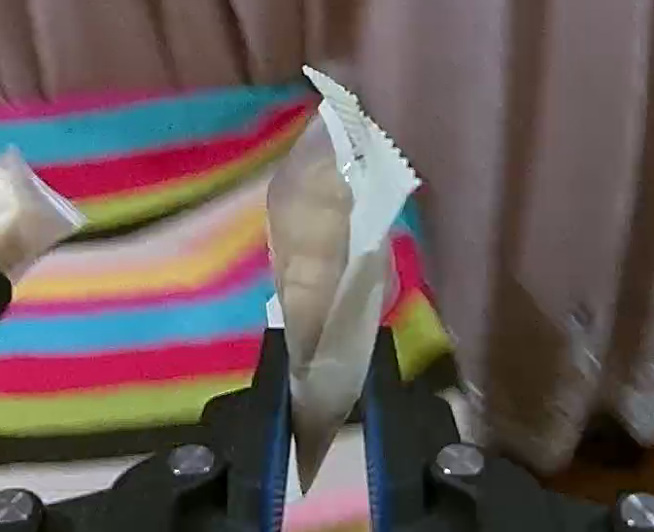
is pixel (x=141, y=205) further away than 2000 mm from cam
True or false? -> False
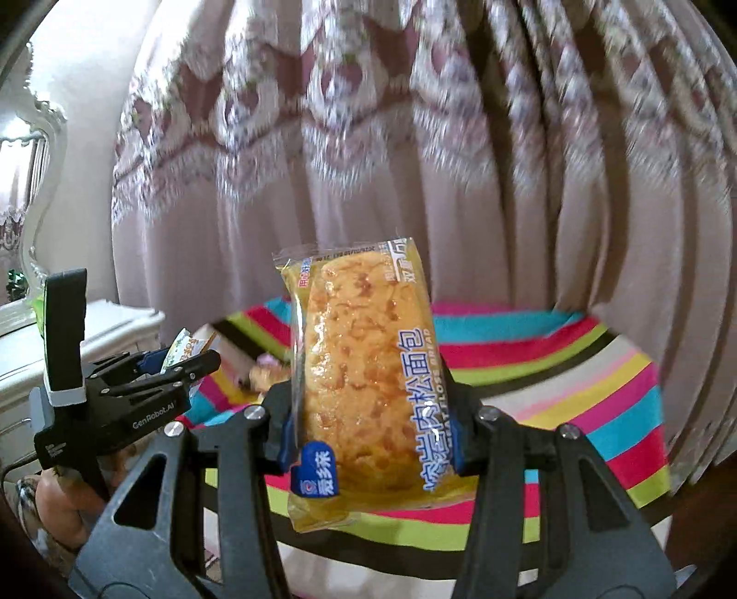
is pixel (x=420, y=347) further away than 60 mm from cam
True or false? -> True
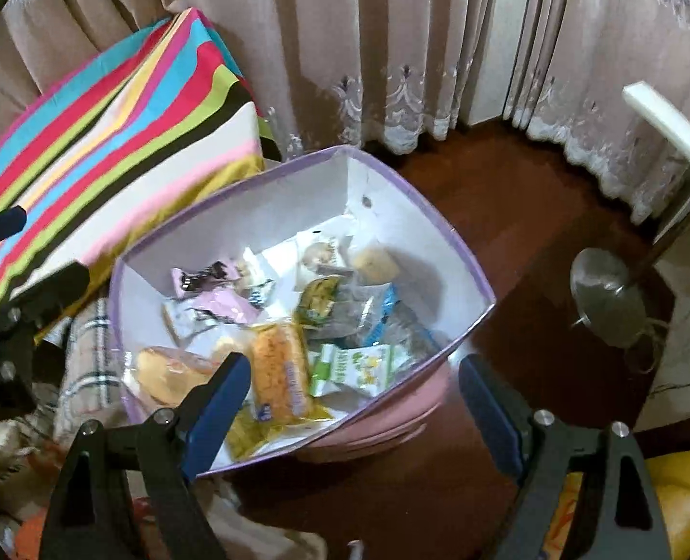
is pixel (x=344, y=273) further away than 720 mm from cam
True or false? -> False
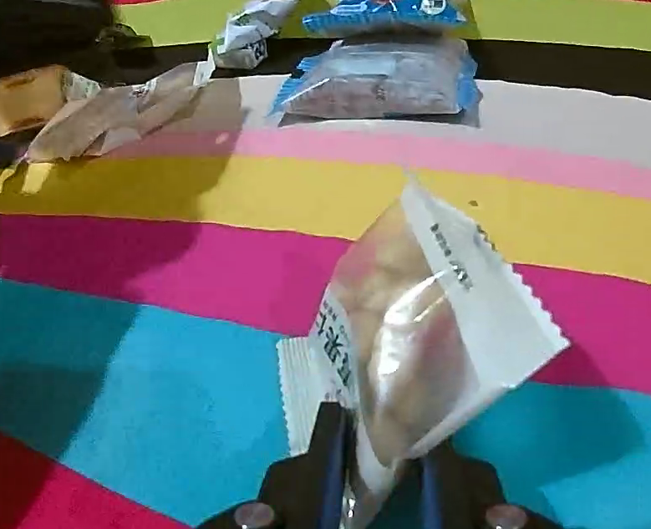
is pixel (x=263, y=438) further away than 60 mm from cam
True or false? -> True
